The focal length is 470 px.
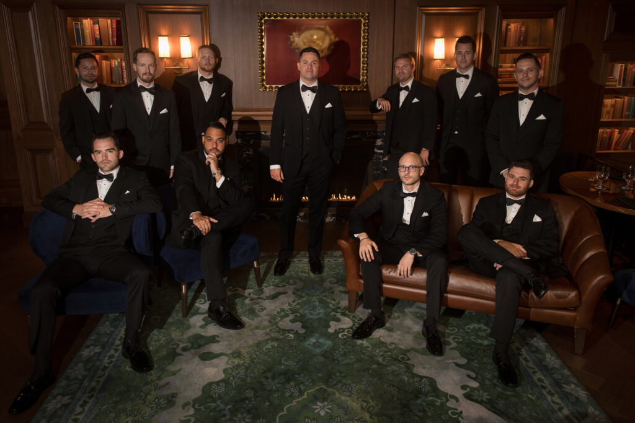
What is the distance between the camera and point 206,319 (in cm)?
344

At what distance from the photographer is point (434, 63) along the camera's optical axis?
539cm

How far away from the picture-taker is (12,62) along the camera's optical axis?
518cm

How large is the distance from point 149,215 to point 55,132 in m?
2.90

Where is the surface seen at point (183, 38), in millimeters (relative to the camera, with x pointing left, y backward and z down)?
(1459, -5156, -1896)

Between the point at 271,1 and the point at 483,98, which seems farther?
the point at 271,1

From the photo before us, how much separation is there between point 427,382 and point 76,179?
2.67 m

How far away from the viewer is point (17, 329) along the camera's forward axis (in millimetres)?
3352

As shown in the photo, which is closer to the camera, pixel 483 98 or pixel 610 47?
pixel 483 98

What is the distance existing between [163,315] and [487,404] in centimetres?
228

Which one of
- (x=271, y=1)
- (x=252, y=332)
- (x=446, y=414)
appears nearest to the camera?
(x=446, y=414)

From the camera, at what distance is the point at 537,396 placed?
2.66 meters

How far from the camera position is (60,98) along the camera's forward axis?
17.4ft

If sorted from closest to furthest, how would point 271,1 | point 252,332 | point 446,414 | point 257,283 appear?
point 446,414
point 252,332
point 257,283
point 271,1

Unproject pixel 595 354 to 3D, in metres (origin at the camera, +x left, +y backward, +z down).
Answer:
(-1.81, -3.08, 0.94)

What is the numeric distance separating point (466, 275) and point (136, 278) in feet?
7.06

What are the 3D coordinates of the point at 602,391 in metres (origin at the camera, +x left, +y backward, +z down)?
(-1.64, -2.72, 1.04)

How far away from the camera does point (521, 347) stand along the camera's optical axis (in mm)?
3131

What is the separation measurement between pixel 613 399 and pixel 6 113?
22.7 feet

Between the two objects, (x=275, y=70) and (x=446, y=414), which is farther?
(x=275, y=70)

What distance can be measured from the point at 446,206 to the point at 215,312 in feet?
6.26

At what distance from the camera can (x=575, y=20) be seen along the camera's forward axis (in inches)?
207

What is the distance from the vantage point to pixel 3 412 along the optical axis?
2518mm
